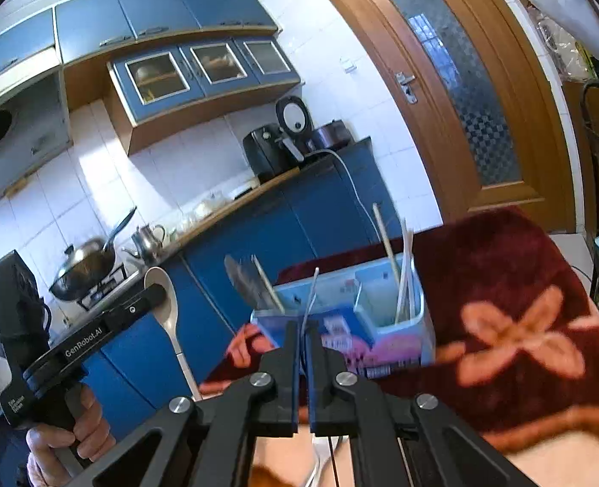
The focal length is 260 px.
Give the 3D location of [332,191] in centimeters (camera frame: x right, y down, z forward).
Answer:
(15.7, -24.3, 120.9)

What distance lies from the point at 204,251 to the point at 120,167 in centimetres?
75.1

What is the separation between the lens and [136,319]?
17.5cm

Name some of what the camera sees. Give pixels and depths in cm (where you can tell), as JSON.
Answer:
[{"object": "dark red flowered blanket", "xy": [512, 306], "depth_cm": 22.3}, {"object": "white fork", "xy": [310, 301]}, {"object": "light blue utensil holder", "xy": [384, 306], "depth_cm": 27.8}]

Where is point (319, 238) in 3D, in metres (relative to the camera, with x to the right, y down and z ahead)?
(0.085, -0.022, 1.119)

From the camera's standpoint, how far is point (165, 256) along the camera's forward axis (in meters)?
0.685

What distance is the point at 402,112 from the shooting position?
1208 mm

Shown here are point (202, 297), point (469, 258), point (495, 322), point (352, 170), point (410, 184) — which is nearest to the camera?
point (495, 322)

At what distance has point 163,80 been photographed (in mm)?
904

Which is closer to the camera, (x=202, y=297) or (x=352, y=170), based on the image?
(x=202, y=297)

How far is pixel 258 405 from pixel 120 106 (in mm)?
1247

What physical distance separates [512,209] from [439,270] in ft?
0.718

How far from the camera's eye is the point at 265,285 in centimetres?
33.0

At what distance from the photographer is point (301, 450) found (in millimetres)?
201

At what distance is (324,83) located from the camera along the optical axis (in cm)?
140.3

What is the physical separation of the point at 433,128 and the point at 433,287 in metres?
1.168

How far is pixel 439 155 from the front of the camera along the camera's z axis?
1.207m

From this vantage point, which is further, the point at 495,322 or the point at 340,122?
the point at 340,122
